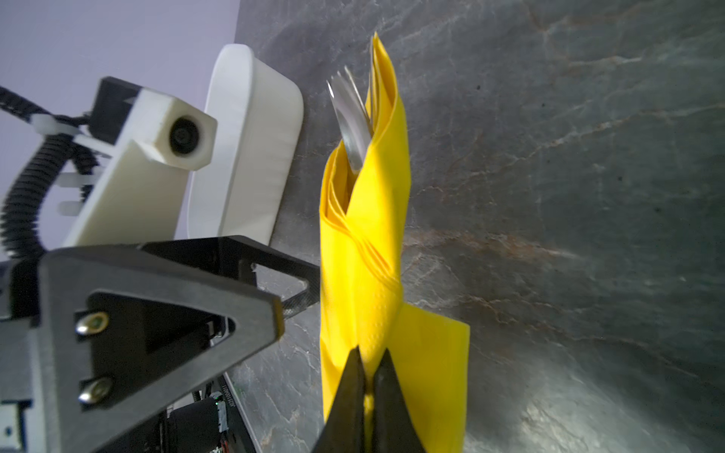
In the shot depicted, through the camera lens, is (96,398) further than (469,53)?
No

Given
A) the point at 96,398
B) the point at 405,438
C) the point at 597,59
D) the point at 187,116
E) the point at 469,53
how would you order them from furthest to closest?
the point at 469,53, the point at 187,116, the point at 597,59, the point at 96,398, the point at 405,438

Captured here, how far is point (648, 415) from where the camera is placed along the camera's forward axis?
0.309 feet

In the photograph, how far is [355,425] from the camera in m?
0.06

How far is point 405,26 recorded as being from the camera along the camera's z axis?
0.629ft

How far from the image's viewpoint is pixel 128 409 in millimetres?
88

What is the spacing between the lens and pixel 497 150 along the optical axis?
0.14 metres

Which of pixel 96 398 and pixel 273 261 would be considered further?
pixel 273 261

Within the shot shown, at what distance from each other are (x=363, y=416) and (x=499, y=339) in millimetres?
96

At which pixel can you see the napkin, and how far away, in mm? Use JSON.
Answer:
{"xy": [364, 255], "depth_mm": 83}

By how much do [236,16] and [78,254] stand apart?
619 millimetres

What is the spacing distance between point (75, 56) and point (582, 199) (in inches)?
27.23

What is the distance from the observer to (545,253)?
0.393 ft

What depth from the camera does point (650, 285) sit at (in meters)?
0.10

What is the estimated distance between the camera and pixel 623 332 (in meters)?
0.10

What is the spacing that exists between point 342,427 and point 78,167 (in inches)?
6.95

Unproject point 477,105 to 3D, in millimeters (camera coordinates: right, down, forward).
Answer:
(64, -61, 148)

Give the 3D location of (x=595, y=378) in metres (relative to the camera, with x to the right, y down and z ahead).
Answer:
(0.094, 0.062, 0.104)

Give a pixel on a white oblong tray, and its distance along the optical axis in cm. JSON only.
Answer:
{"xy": [251, 157], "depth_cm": 25.8}
